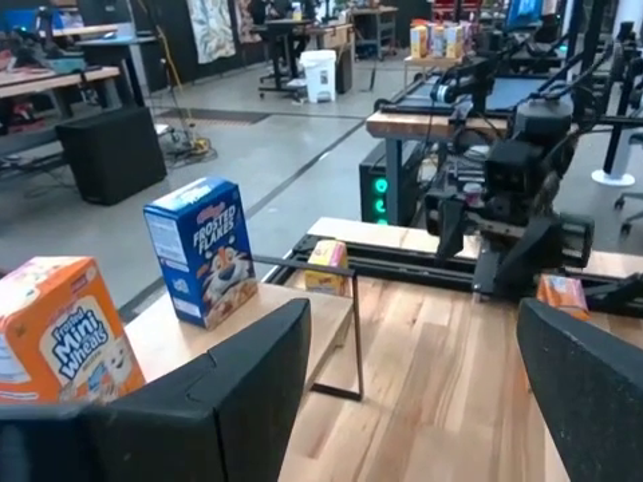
the orange-red cardboard cereal box @ (x=39, y=343) up/down from approach axis (gripper frame): down by 8.4 cm
sideways offset of the small blue cardboard cereal box @ (x=194, y=218) from fingertips: left by 16.5 cm
the orange-red cardboard cereal box @ (x=39, y=343) sideways correction: left by 20.9 cm
depth reading for the orange-red cardboard cereal box @ (x=39, y=343): 24.9 cm
